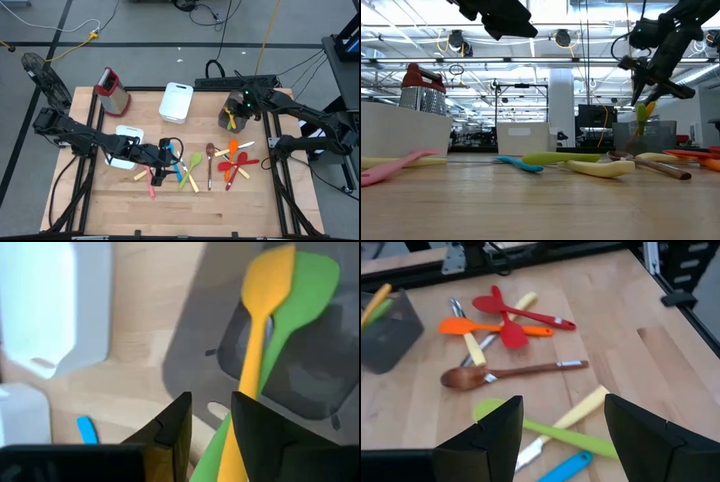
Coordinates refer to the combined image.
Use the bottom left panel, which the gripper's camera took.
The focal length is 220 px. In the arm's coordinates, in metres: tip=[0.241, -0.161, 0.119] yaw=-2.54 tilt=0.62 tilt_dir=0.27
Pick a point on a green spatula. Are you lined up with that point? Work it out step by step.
Green spatula: at (309, 288)
Spot straight below the gripper: (240, 382)
Offset right in the image ~ 0.031 m
Offset up in the image ~ 0.065 m
Image right, in the arm's axes = (cos(yaw), sin(yaw)) = (cos(-2.54), sin(-2.54)) = (-0.824, -0.566)
Image up, in the arm's axes = (-sin(yaw), cos(yaw)) = (0.566, -0.824)
Move = offset right * image right + offset up * image up = 0.031 * (-0.824, -0.566) + 0.065 * (0.566, -0.824) = (0.011, -0.071) m
Goal = tip + move = (0.241, -0.161) + (0.011, -0.071) = (0.252, -0.232) m
Distance to move = sqrt(0.011**2 + (-0.071)**2) = 0.072 m
Lined up (within 0.02 m)? 0.072 >= 0.02, so no
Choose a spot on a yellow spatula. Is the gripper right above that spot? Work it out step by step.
Yellow spatula: at (262, 305)
Spot straight below the gripper: (240, 382)
Offset right in the image ~ 0.003 m
Offset up in the image ~ 0.052 m
Image right, in the arm's axes = (cos(yaw), sin(yaw)) = (cos(-2.54), sin(-2.54)) = (-0.824, -0.566)
Image up, in the arm's axes = (-sin(yaw), cos(yaw)) = (0.566, -0.824)
Move = offset right * image right + offset up * image up = 0.003 * (-0.824, -0.566) + 0.052 * (0.566, -0.824) = (0.027, -0.045) m
Goal = tip + move = (0.241, -0.161) + (0.027, -0.045) = (0.268, -0.206) m
Distance to move = sqrt(0.027**2 + (-0.045)**2) = 0.052 m
Lined up (within 0.02 m)? 0.052 >= 0.02, so no
